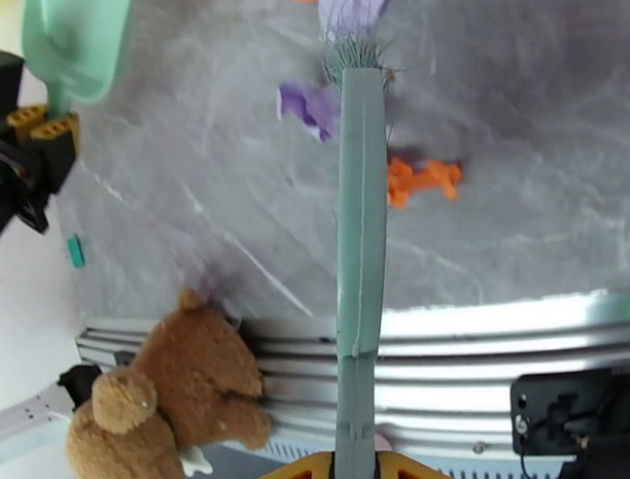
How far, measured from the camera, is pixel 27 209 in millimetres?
284

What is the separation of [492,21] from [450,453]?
33.7 cm

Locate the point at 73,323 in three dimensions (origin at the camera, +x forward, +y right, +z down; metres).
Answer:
(0.790, -0.510, 0.171)

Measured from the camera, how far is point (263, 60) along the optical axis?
362 millimetres

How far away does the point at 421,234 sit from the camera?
30.6 cm

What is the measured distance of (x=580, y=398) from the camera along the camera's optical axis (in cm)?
25.1

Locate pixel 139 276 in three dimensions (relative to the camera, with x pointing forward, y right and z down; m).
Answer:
(0.554, -0.239, 0.048)

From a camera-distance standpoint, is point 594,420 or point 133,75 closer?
point 594,420

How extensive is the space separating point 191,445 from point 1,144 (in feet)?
1.047

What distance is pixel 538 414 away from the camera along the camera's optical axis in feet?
0.900

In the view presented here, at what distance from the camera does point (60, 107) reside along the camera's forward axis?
0.308 meters

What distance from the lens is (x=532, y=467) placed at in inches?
10.93

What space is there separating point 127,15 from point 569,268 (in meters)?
0.348

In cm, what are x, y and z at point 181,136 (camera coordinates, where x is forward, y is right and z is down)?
(44.6, -14.5, -11.1)

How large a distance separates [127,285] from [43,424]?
0.241 meters

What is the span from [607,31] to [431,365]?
27.9 centimetres

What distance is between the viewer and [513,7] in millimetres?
234

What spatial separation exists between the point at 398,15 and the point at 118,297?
0.542m

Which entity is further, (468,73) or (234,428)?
(234,428)

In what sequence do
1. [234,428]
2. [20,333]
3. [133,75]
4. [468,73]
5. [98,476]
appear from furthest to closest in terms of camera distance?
[20,333] → [133,75] → [234,428] → [98,476] → [468,73]

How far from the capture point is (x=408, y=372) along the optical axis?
33.8 centimetres

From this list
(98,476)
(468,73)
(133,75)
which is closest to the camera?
(468,73)

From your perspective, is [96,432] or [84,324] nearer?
[96,432]
